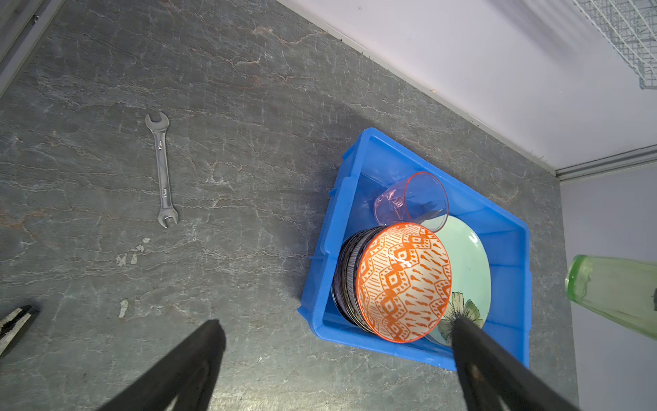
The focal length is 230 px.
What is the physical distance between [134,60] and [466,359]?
0.431 m

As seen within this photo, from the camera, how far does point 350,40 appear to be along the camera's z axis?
1.507 feet

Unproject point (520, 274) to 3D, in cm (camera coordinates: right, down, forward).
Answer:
(32.2, 11.5, 39.5)

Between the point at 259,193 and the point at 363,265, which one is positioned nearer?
the point at 363,265

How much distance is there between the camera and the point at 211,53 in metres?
0.338

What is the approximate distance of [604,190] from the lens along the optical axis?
64.2cm

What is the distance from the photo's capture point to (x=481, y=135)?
1.898 feet

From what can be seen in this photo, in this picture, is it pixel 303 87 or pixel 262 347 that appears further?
pixel 303 87

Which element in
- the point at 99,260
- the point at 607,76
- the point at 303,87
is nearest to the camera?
the point at 99,260

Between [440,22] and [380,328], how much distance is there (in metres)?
0.486

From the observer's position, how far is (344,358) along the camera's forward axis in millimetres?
338

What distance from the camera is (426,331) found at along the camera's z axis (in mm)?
251

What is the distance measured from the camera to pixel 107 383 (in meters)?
0.235

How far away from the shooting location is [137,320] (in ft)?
0.830

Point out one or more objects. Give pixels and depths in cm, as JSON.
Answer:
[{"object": "orange patterned bowl", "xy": [401, 281], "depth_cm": 29.6}, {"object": "wrench", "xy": [163, 167], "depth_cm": 28.7}]

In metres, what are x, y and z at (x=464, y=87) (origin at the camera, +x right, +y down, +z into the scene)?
(0.301, -0.245, 0.527)

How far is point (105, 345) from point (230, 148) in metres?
0.243

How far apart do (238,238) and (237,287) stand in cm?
5.8
